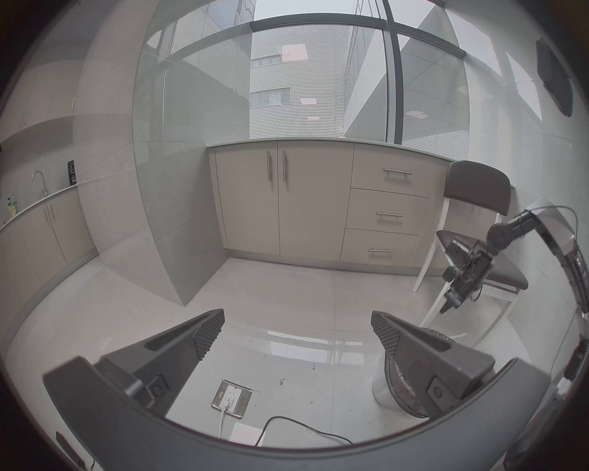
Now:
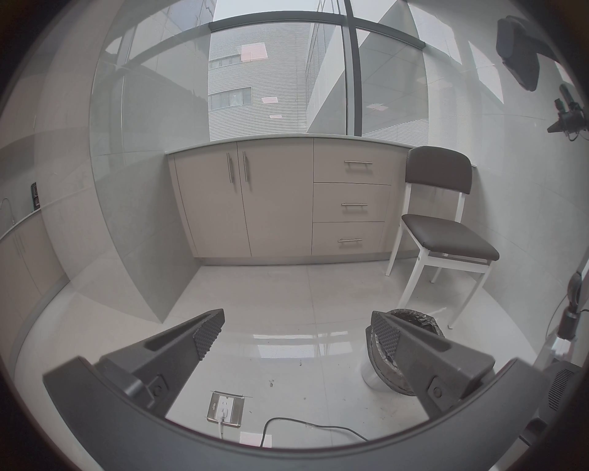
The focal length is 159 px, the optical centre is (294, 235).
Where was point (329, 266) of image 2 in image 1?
[355, 274]
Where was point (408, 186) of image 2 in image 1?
[446, 201]
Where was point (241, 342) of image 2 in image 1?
[259, 337]
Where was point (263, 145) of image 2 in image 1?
[303, 146]
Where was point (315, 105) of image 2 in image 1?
[355, 109]
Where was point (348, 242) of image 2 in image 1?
[379, 252]
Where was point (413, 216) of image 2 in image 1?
[448, 233]
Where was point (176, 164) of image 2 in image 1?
[217, 157]
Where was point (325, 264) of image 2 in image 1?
[352, 271]
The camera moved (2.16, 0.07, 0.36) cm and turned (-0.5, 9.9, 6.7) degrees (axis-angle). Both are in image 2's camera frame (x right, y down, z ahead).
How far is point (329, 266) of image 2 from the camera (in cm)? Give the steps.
In image 1: (355, 274)
Lens distortion: small
Corrected for the turn = (355, 274) rotated by (0.5, -9.9, -6.7) degrees = (329, 265)
Parallax in y = 265 - 266 = -1 px, too small to triangulate
Estimated depth ≈ 106.3 cm
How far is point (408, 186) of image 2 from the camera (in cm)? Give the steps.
In image 1: (446, 201)
Lens distortion: too large to triangulate
Estimated depth ≈ 69.1 cm
